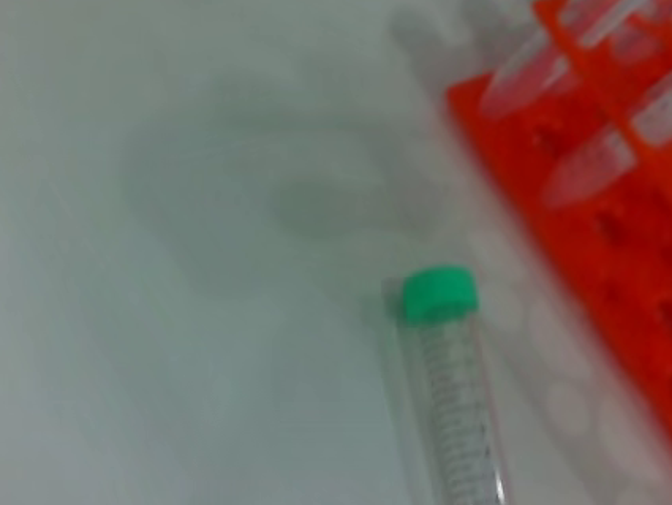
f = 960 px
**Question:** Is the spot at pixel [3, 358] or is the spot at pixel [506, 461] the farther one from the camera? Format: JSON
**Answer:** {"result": "spot at pixel [506, 461]"}

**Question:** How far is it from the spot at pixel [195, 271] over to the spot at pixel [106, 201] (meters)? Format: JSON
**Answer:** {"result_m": 0.030}

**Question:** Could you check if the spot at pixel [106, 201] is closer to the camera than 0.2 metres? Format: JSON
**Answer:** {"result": false}

